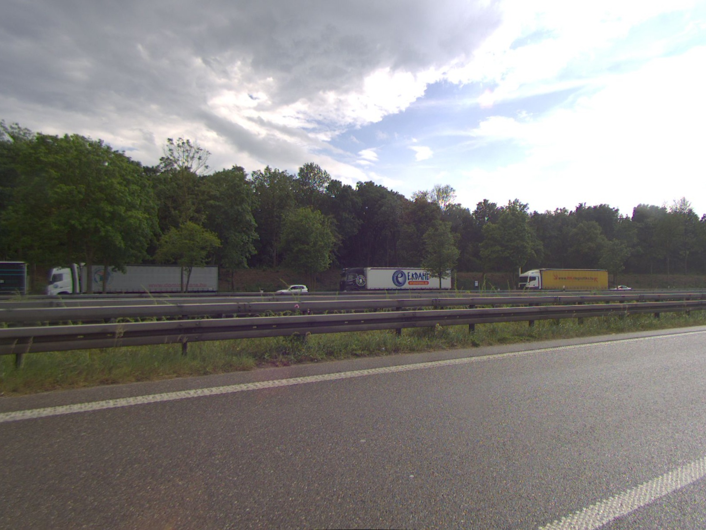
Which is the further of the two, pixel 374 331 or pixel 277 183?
pixel 277 183

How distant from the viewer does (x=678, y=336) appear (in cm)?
973

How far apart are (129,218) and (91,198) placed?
950 cm

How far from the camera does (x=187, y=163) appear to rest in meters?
36.7

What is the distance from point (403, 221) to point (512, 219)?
21316 millimetres

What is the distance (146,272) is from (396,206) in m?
41.0

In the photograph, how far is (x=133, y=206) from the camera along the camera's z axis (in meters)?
32.6

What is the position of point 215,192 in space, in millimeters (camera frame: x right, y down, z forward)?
(-19012, -9667, 61128)

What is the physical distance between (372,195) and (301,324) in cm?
7167

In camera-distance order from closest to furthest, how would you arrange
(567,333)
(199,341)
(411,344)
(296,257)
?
(199,341)
(411,344)
(567,333)
(296,257)

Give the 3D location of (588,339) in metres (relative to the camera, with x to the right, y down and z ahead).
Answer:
(5.08, 1.54, 9.20)

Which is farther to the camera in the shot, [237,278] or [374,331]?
[237,278]

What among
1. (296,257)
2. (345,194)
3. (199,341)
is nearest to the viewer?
(199,341)

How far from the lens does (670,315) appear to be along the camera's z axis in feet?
42.7

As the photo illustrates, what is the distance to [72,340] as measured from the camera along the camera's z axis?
578 centimetres

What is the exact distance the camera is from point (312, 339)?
7730 millimetres

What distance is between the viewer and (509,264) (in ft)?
170

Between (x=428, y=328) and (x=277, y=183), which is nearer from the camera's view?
(x=428, y=328)

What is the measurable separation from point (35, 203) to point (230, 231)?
27302 mm

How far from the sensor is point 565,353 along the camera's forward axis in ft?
25.0

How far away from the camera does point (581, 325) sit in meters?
10.6

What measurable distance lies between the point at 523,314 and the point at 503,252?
44.5m

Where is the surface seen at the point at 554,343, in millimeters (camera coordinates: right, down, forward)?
(4432, 1664, 9425)
